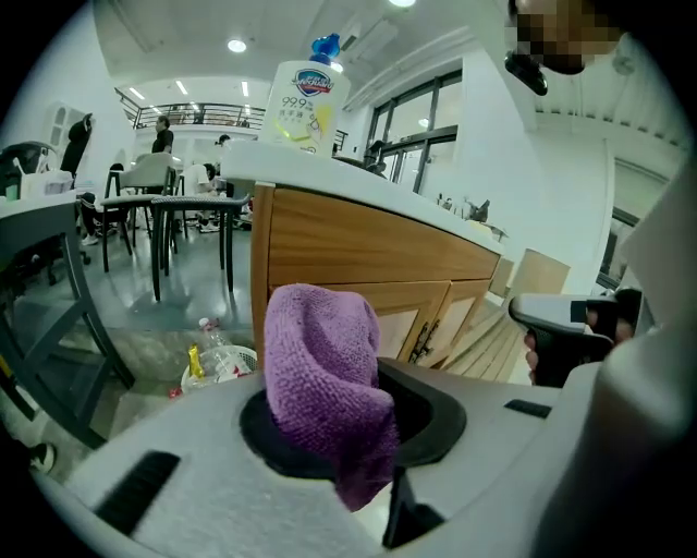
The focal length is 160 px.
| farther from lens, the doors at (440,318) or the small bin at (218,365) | The small bin |
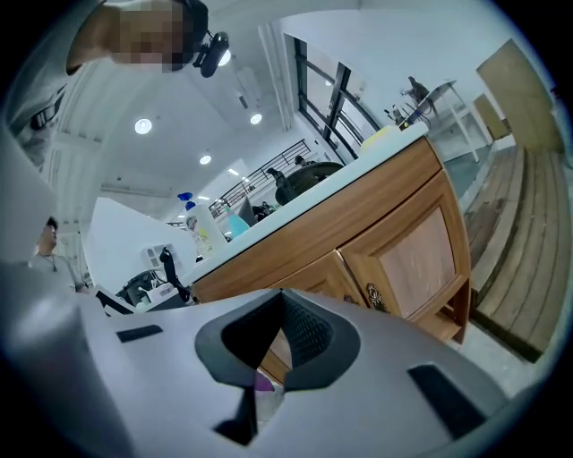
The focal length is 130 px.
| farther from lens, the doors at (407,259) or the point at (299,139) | The point at (299,139) |
